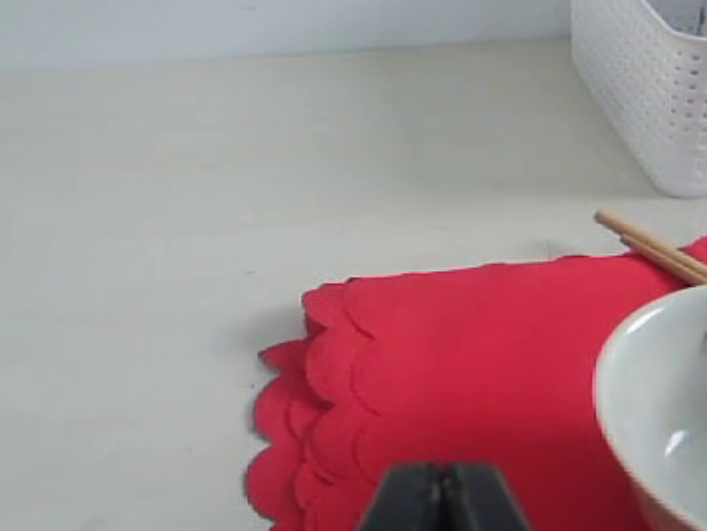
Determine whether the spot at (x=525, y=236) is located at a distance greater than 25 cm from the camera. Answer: Yes
